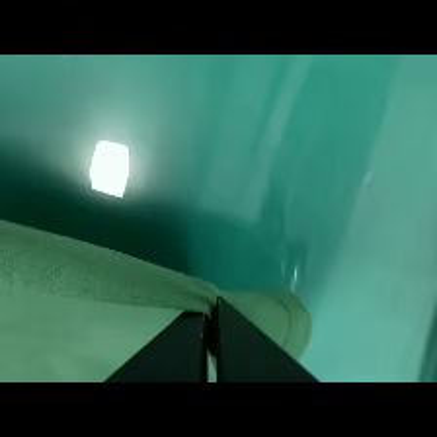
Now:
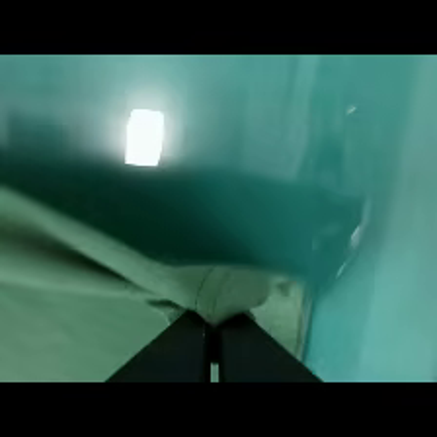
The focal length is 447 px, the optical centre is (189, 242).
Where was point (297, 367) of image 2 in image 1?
on the gripper
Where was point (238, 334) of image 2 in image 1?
on the gripper
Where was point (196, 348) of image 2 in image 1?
on the gripper
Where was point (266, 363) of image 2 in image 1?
on the gripper
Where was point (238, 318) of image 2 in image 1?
on the gripper
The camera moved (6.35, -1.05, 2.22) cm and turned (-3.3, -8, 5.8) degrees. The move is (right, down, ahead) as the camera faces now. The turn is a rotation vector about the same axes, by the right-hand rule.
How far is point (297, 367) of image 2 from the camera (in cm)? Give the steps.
In image 1: it moves with the camera, so can't triangulate
Depth by eye: about 11.3 cm
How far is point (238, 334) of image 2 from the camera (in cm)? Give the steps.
In image 1: it moves with the camera, so can't triangulate
Depth by eye: about 13.4 cm
